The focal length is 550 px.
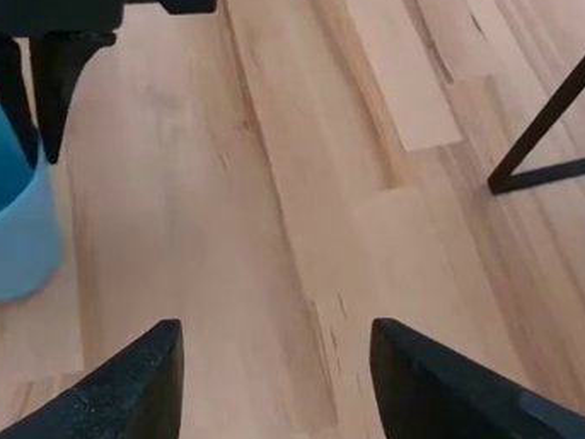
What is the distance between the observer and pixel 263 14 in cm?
45.4

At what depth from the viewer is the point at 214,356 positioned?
0.32 m

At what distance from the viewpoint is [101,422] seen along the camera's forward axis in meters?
0.06

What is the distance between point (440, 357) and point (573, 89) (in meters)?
0.24

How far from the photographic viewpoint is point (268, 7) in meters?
0.46

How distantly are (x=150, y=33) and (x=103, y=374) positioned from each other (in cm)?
41.4

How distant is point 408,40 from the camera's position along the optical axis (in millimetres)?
444

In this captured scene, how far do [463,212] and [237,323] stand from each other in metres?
0.16

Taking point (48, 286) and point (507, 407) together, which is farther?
point (48, 286)

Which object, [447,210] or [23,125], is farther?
[447,210]

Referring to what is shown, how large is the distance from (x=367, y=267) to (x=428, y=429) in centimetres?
27.3

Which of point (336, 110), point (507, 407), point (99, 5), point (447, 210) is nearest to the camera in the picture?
point (507, 407)

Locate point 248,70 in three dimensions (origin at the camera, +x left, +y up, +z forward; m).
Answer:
(0.035, 0.113, 0.426)

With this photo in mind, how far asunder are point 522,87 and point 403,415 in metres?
0.39

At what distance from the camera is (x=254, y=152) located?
39.1 cm

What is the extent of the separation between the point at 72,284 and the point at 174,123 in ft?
0.45

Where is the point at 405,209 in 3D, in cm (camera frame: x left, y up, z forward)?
(-7.3, 0.6, 37.5)

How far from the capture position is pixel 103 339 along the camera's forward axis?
12.76 inches

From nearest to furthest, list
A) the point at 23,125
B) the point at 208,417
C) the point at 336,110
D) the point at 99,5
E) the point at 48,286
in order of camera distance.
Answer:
1. the point at 99,5
2. the point at 23,125
3. the point at 208,417
4. the point at 48,286
5. the point at 336,110

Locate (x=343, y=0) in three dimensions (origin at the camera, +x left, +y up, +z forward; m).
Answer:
(-0.040, 0.176, 0.462)

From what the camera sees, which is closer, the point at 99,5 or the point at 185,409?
the point at 99,5

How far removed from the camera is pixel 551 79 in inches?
16.87

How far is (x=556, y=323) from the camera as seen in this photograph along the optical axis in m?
0.34
